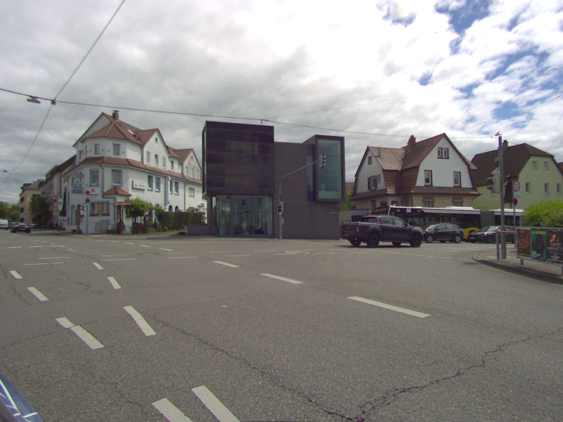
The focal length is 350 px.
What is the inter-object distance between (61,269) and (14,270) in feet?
3.52

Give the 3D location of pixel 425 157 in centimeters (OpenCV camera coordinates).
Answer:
(1500, -545, 3665)

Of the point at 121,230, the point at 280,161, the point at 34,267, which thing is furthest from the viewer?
the point at 121,230

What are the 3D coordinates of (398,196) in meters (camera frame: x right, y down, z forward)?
(12.33, -1.46, 37.04)

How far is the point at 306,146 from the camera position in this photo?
33.4 m

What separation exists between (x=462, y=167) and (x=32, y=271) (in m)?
39.7

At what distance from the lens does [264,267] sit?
10.8m

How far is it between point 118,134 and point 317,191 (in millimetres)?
23770

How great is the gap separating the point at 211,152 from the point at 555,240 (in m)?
25.4

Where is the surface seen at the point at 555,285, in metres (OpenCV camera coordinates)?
(6.46, 1.70, 8.32)

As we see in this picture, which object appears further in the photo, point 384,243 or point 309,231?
point 309,231

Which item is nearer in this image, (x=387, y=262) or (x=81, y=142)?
(x=387, y=262)

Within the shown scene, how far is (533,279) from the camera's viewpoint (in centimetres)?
904

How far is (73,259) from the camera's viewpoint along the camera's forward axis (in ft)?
39.6

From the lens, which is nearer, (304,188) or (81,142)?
(304,188)

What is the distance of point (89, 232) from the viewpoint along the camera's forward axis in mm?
37227

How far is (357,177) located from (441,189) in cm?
1003

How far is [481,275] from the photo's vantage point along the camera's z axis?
9.76 metres

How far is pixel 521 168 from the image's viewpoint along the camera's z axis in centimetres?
4085

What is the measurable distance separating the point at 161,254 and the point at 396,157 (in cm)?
3312

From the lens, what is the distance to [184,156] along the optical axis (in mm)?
53356

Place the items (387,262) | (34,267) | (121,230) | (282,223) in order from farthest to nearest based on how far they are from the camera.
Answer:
(121,230) → (282,223) → (387,262) → (34,267)

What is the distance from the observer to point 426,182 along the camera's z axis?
39.3 metres
